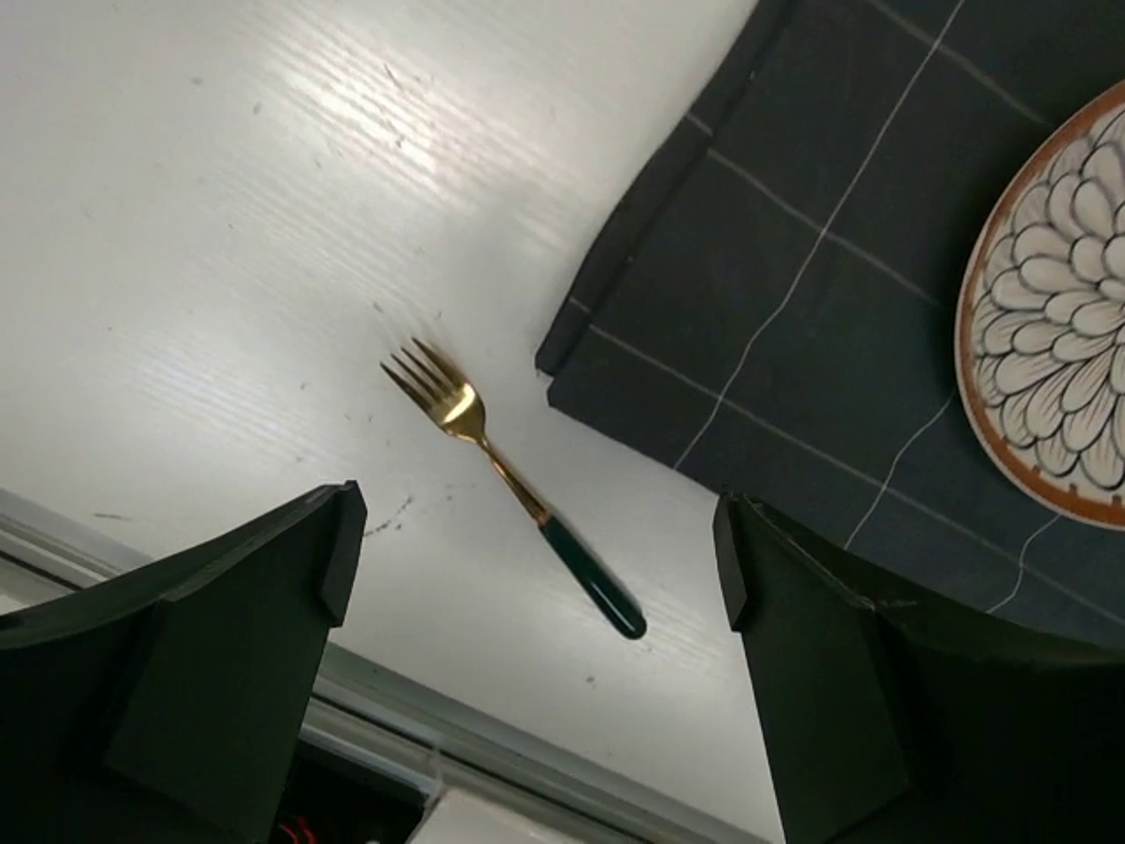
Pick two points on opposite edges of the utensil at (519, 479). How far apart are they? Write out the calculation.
Real size ≈ 17.9 cm
Edge pixels: (402, 349), (643, 617)
Size in pixels = √((643 − 402)² + (617 − 349)²) = 360 px
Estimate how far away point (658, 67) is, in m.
0.280
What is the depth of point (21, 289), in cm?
28.4
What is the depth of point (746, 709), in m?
0.383
